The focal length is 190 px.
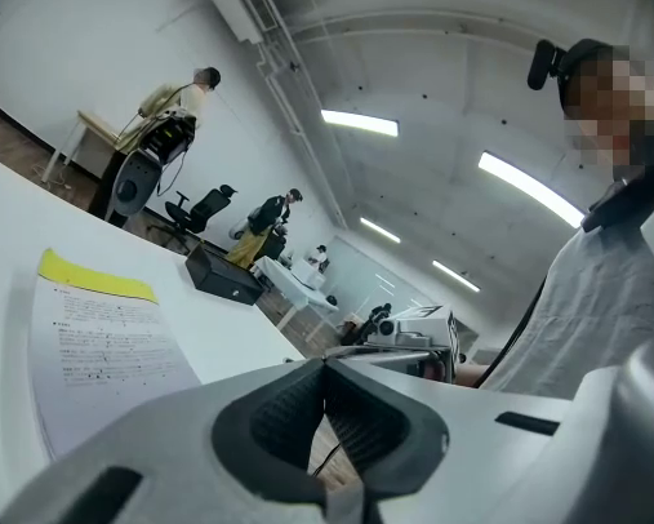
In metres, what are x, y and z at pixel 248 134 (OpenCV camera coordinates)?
(-1.400, -2.294, 2.994)

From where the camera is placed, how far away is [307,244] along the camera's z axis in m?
5.95

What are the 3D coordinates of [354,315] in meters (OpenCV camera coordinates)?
(0.667, 1.316, 4.669)

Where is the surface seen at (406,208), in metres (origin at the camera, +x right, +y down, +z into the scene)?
(2.018, -1.349, 4.647)

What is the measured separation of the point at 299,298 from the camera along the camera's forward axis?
6.476 ft

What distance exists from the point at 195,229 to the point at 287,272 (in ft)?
4.78

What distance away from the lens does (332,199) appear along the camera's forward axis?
4819 millimetres

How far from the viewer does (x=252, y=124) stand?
2930 mm

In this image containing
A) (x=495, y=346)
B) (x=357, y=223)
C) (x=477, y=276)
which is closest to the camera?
(x=495, y=346)

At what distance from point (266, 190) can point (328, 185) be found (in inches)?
55.33

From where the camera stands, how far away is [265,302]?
3.26m

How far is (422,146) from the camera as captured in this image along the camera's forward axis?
2799 millimetres

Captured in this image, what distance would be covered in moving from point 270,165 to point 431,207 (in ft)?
11.65

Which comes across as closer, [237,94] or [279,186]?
[237,94]

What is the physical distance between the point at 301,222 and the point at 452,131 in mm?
4009

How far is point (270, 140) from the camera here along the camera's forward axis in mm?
3363

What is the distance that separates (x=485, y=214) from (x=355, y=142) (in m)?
2.97

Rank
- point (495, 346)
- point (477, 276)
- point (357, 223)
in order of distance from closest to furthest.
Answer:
point (495, 346) < point (477, 276) < point (357, 223)

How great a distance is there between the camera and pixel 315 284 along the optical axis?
270.0cm

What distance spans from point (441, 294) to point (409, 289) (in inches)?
34.10

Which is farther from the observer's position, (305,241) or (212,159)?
(305,241)

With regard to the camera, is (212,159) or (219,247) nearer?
(212,159)

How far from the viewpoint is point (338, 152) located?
3.37 meters
